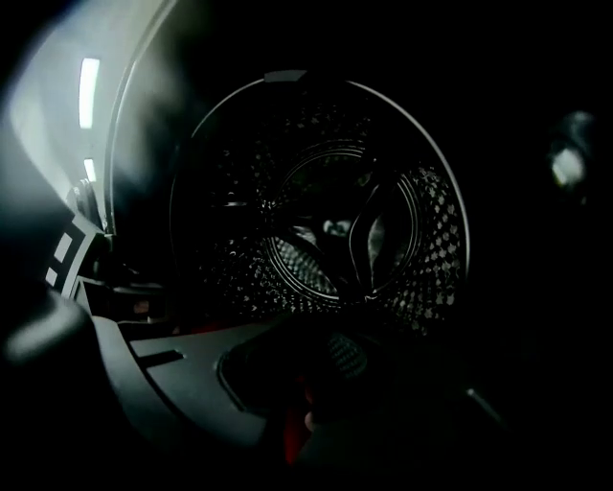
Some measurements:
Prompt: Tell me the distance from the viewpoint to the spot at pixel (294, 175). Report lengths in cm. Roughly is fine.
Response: Somewhere near 48 cm.

